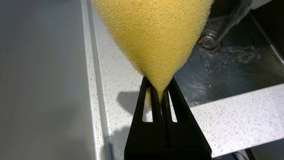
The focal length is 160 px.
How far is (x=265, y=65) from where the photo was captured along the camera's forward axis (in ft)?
1.94

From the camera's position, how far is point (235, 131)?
11.81 inches

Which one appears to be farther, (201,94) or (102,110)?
(201,94)

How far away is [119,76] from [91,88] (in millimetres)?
75

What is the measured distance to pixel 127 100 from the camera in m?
0.34

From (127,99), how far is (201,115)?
15.5cm

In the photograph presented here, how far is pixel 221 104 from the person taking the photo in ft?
1.06

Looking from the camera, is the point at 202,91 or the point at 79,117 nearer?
the point at 79,117

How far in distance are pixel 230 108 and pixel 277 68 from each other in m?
0.43

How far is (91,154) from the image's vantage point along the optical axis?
25.4 centimetres

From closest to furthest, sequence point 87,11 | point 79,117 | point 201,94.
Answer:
point 79,117 → point 87,11 → point 201,94

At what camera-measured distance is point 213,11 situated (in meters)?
0.69

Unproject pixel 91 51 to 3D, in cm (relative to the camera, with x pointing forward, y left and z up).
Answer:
(34.0, 10.7, 6.0)

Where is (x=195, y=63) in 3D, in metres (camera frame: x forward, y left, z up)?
(0.614, -0.208, 0.064)

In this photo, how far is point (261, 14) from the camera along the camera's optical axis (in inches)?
24.76

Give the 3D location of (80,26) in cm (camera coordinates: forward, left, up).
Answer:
(34.6, 13.4, 11.6)

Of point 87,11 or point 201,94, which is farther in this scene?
point 201,94

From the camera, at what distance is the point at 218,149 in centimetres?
29.0

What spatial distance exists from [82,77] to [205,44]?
0.53 metres

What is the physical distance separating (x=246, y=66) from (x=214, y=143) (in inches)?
17.18

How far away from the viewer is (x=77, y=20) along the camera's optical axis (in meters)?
0.34

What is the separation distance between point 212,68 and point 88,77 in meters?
0.47

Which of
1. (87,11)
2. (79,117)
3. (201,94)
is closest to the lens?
(79,117)
